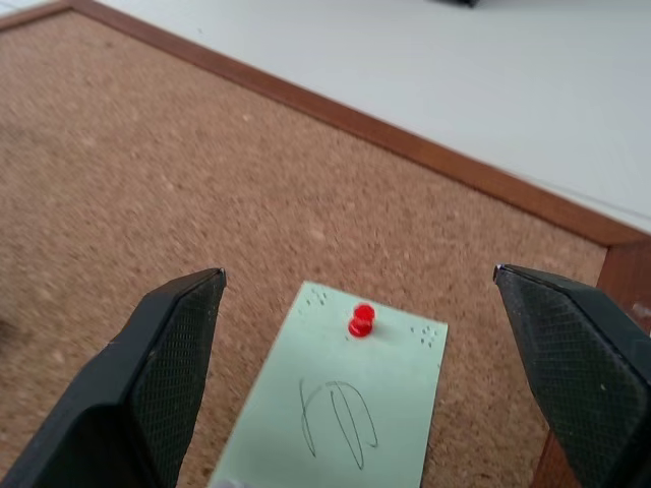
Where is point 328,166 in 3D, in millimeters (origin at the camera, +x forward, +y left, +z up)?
(180, -3, 35)

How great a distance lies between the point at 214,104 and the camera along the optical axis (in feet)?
0.687

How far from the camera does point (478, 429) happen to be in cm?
11.1

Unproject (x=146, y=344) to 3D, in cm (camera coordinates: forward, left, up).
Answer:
(6.5, 2.8, -1.6)

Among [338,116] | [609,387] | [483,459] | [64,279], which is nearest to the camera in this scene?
[609,387]

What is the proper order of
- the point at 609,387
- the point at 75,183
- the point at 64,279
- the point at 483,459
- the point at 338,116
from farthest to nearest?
the point at 338,116
the point at 75,183
the point at 64,279
the point at 483,459
the point at 609,387

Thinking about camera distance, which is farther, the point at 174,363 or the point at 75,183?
the point at 75,183

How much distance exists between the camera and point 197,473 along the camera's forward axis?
0.102 meters

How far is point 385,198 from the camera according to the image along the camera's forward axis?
169 mm

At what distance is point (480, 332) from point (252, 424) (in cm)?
7.7

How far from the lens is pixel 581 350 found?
0.070 meters

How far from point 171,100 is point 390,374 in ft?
0.581

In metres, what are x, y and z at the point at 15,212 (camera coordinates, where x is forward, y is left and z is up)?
(0.156, 0.120, 0.012)

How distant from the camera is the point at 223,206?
162 mm

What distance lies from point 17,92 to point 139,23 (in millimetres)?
95

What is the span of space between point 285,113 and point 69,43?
0.514 feet

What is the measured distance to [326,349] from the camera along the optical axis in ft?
0.408

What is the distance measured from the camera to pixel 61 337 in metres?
0.124

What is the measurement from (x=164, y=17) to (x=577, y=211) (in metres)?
0.311

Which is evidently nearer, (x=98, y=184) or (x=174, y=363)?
(x=174, y=363)

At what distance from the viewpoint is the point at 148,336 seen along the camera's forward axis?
0.220 feet

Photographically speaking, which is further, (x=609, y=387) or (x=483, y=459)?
(x=483, y=459)

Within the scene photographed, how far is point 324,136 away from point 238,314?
0.336 feet
